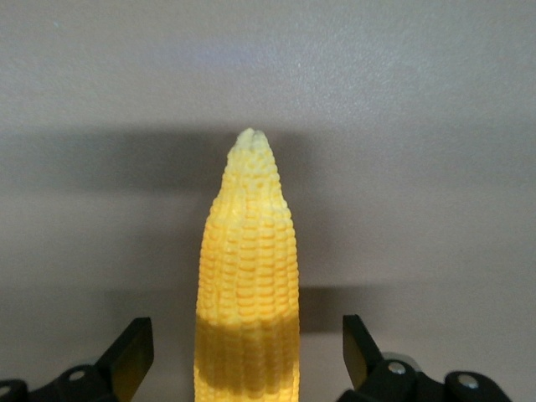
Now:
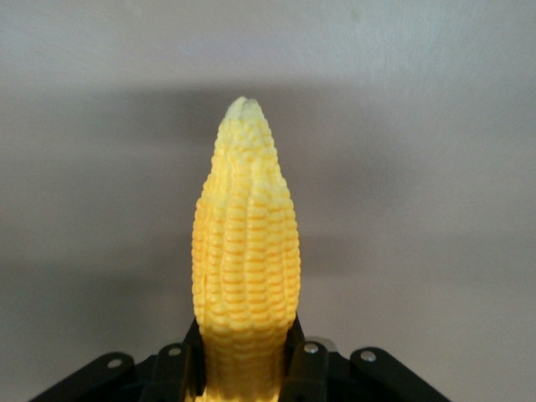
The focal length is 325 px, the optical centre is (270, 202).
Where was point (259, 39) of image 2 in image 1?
[151, 13]
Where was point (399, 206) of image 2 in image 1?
[339, 224]
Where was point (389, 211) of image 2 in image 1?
[328, 231]
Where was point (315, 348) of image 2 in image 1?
on the gripper
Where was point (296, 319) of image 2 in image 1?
on the gripper
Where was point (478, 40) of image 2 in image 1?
[415, 19]
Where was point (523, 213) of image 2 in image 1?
[483, 228]
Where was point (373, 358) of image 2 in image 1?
on the gripper
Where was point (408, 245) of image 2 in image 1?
[354, 274]
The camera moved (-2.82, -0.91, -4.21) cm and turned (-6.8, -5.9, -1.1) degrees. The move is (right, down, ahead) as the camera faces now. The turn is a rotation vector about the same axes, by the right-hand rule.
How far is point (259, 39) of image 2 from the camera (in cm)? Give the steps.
Match in image 1: (151, 13)
Lens distortion: small
Corrected for the turn = (151, 13) rotated by (6.8, 5.9, 1.1) degrees = (184, -37)
Parallax in y = -37 - 39 = -76 px
Pixels from centre = -37 - 202 = -239 px
Depth = (focal length · move down - pixels from centre · move ahead) / parallax = (325 · (-0.91) - (-239) · (-4.21)) / (-76) = (-295.75 - 1006.19) / (-76) = -1301.94 / (-76) = 17.1 cm
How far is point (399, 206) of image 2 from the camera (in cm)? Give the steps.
Match in image 1: (339, 224)
Lens distortion: small
Corrected for the turn = (339, 224) rotated by (6.8, 5.9, 1.1) degrees = (375, 187)
Parallax in x = 375 - 399 = -24 px
Pixels from centre = 375 - 270 = 105 px
Depth = (focal length · move right - pixels from centre · move ahead) / parallax = (325 · (-2.82) - 105 · (-4.21)) / (-24) = (-916.5 - (-442.05)) / (-24) = -474.45 / (-24) = 19.8 cm
